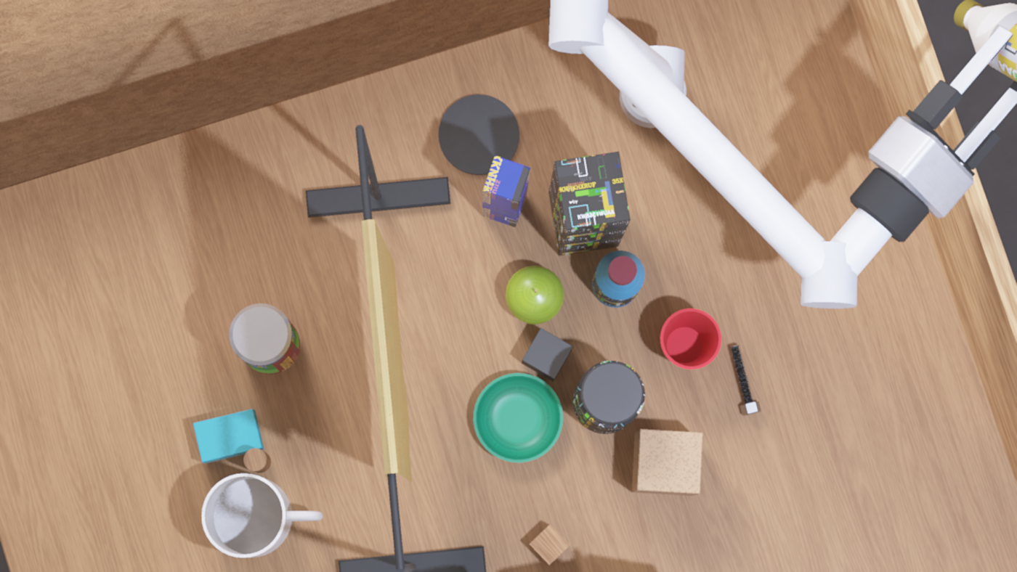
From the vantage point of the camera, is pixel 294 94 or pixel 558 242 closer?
pixel 558 242

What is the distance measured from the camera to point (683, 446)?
2.373 metres

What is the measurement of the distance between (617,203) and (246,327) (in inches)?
16.29

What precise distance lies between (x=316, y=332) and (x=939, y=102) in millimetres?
739

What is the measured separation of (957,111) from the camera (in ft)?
10.719

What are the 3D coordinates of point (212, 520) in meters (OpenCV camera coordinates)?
(-0.323, 0.257, 2.423)

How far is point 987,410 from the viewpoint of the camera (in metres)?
2.468

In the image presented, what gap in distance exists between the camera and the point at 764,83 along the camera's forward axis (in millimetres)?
2509

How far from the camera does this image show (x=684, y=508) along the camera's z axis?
245.0cm

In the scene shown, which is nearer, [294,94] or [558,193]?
[558,193]

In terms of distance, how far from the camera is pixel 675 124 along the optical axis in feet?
7.076

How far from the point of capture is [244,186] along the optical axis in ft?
8.156

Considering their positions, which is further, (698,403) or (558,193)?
(698,403)

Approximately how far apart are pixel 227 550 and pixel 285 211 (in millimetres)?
388

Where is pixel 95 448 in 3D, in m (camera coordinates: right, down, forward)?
(-0.456, 0.180, 2.448)

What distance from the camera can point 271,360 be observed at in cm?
234.2

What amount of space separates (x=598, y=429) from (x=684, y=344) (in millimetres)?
155
